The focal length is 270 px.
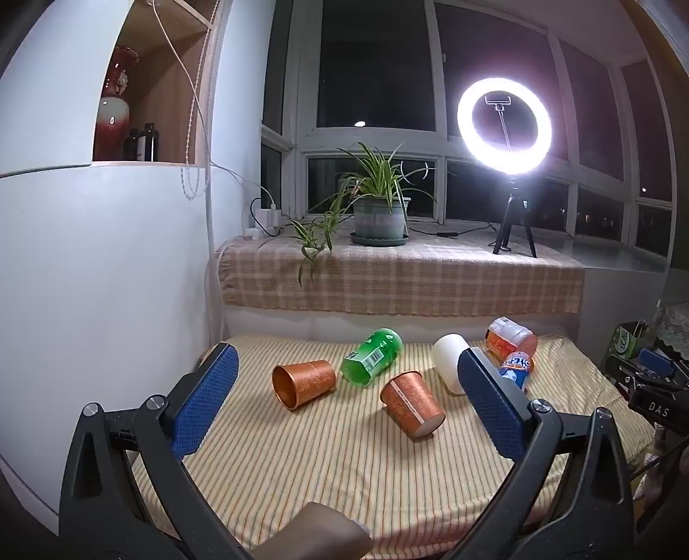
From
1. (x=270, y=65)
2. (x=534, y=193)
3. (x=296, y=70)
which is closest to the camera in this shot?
(x=270, y=65)

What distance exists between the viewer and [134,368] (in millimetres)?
312

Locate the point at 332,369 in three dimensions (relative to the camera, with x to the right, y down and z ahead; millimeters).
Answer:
(-20, 157, 408)

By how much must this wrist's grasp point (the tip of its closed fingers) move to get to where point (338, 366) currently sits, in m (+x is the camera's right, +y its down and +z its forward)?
(-0.012, 0.146, 0.355)

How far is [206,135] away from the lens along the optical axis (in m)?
0.484

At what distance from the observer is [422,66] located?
102.2cm

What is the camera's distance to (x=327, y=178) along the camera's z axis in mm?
1280

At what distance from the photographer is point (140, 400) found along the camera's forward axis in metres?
0.311

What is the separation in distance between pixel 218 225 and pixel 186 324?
247 millimetres

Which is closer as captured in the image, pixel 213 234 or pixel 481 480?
pixel 481 480

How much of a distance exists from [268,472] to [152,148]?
2.187ft

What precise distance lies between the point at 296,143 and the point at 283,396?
1.140 metres

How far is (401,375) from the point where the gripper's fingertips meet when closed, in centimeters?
26.3

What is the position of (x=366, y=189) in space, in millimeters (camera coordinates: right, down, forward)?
(52, -197, 605)

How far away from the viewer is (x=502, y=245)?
66.3 cm

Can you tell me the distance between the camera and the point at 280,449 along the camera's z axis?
0.290m

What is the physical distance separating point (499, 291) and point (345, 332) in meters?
0.366

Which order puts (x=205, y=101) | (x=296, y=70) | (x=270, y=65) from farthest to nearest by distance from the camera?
(x=296, y=70) → (x=270, y=65) → (x=205, y=101)

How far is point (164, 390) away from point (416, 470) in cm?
45.0

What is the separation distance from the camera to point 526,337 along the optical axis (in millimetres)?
410

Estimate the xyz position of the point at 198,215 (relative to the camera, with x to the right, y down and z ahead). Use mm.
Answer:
(-321, -125, 511)

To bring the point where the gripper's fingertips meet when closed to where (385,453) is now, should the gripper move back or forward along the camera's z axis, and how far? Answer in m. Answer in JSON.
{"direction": "forward", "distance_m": 0.157}

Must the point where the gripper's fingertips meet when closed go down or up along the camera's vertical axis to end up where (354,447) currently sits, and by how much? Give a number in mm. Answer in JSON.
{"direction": "down", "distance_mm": 200}

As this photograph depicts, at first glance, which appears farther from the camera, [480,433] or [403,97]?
[403,97]

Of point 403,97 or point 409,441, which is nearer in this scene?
point 409,441

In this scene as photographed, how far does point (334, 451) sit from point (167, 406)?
30.3cm

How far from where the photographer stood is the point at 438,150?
1130 mm
